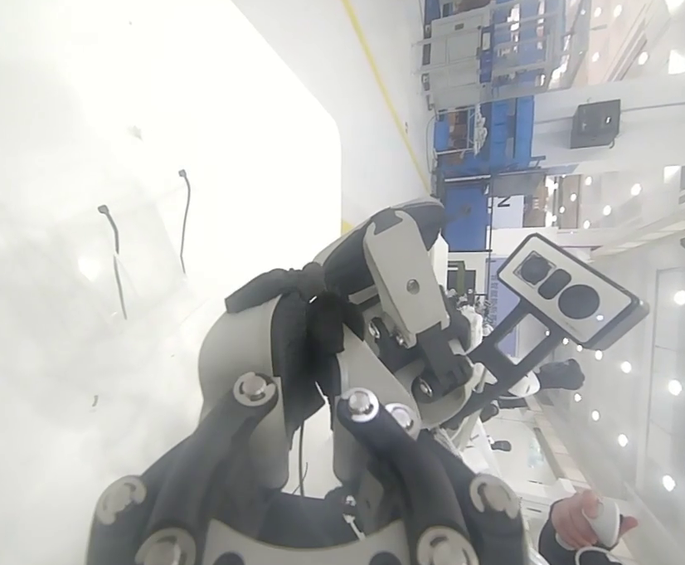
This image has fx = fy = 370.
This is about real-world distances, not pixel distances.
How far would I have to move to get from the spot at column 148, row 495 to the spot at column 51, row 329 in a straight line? Approx. 21.8 centimeters.
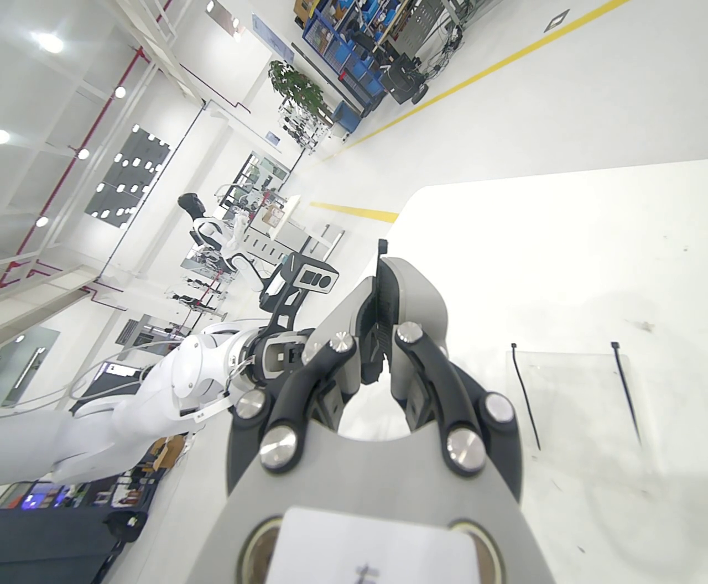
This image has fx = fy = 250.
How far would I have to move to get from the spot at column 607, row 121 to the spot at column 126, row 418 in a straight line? Approx. 182.2 centimeters.
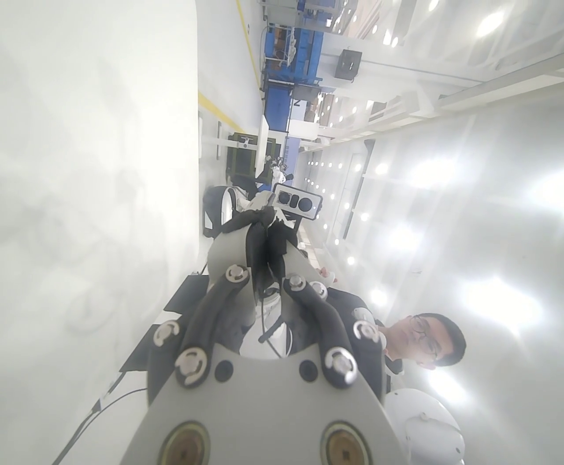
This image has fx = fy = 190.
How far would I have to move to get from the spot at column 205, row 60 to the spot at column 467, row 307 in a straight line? Approx. 487.9 centimeters.
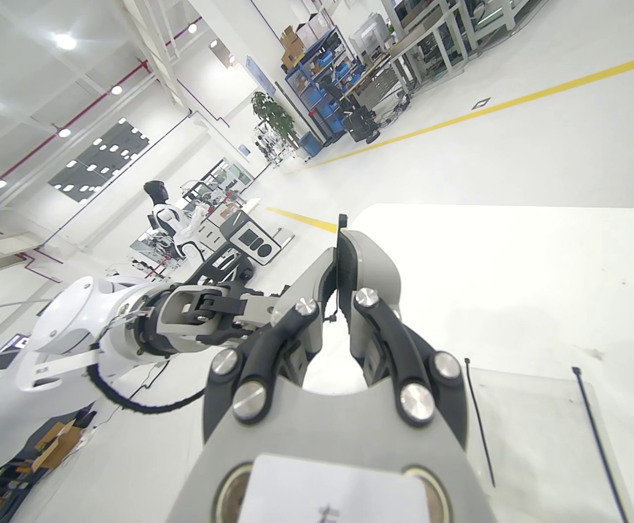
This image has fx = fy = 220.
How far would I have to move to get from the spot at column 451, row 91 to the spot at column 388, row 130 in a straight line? Approx. 90.0 centimeters.
